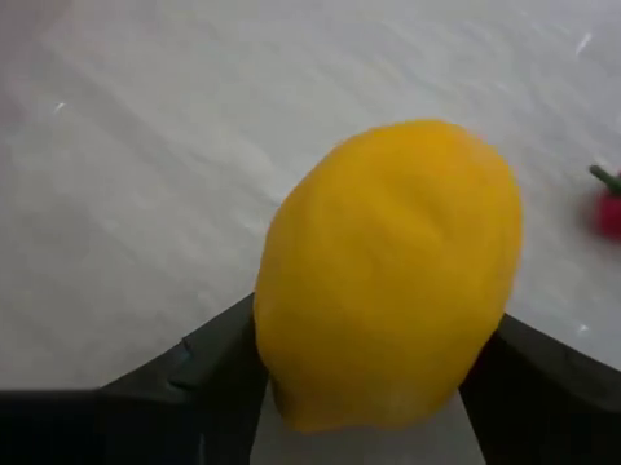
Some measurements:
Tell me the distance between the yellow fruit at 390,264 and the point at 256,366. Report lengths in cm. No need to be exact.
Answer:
~4 cm
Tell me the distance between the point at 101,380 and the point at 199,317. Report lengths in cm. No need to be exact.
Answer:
~3 cm
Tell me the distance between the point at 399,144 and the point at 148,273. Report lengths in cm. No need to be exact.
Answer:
~8 cm
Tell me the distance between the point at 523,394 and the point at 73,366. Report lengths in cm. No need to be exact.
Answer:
~10 cm
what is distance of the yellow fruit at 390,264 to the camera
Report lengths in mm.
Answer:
~65 mm
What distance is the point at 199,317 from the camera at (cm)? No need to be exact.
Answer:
~11 cm
